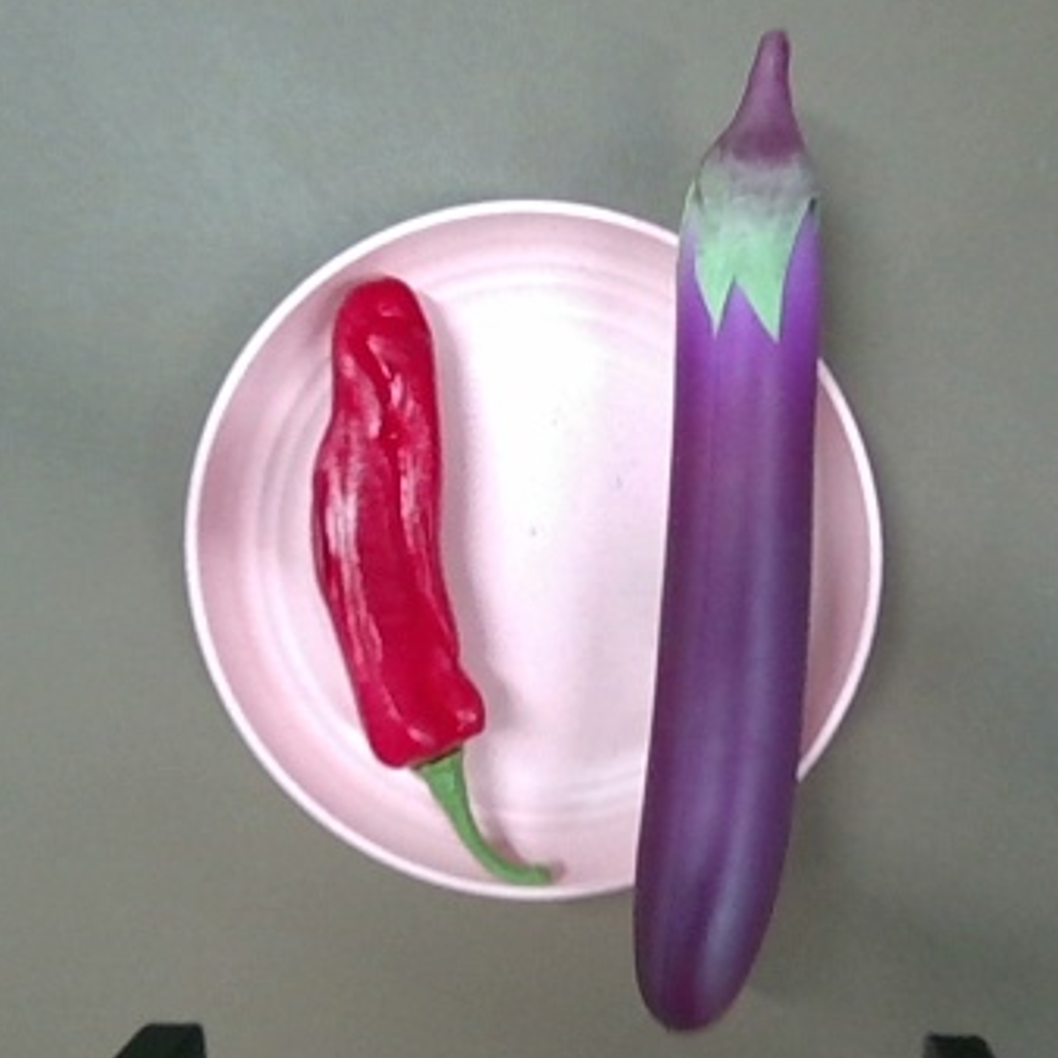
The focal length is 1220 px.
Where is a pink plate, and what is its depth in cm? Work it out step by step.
Location: (546, 295)
Endpoints: (408, 870), (440, 213)
Span in the image = √((440 − 408)² + (870 − 213)²) = 658 px
Actual span ≈ 18.8 cm
Depth = focal length × actual span ÷ span in the image = 1220 × 18.8 ÷ 658 = 34.9 cm
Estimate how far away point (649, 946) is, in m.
0.314
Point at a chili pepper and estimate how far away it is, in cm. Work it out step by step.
Location: (377, 467)
Endpoints: (341, 305), (457, 834)
Span in the image = √((457 − 341)² + (834 − 305)²) = 542 px
Actual span ≈ 15.2 cm
Depth = focal length × actual span ÷ span in the image = 1220 × 15.2 ÷ 542 = 34.2 cm
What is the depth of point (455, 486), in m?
0.359
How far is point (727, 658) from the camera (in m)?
0.297
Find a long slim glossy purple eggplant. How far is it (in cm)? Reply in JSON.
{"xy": [746, 305], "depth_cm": 27.9}
